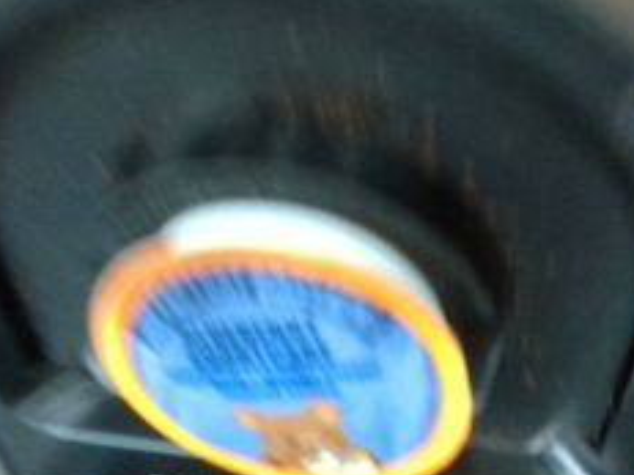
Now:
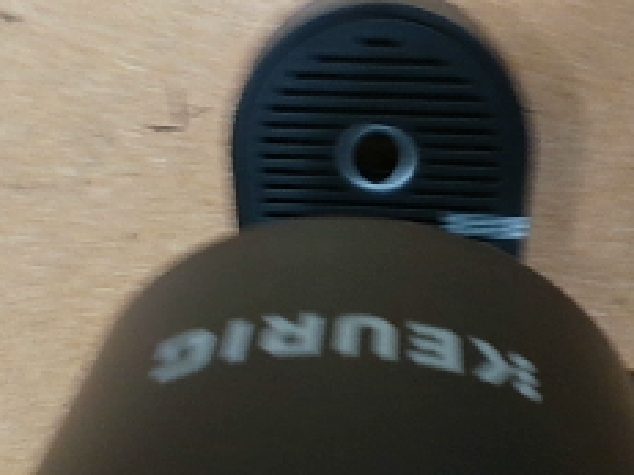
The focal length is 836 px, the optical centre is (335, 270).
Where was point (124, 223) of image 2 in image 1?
out of view
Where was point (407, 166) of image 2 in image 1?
out of view
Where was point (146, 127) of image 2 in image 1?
out of view
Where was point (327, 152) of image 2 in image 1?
out of view
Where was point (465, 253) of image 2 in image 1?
moved
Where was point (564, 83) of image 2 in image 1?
out of view
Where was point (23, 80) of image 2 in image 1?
out of view
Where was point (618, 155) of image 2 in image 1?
out of view
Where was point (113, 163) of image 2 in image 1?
out of view
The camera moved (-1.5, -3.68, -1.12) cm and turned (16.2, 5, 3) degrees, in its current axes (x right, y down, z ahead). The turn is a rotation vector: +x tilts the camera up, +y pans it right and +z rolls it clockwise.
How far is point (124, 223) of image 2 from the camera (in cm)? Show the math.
In image 1: out of view, so can't triangulate
Depth ≈ 38.6 cm
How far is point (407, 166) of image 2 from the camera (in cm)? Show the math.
In image 1: out of view, so can't triangulate
Depth ≈ 32.9 cm
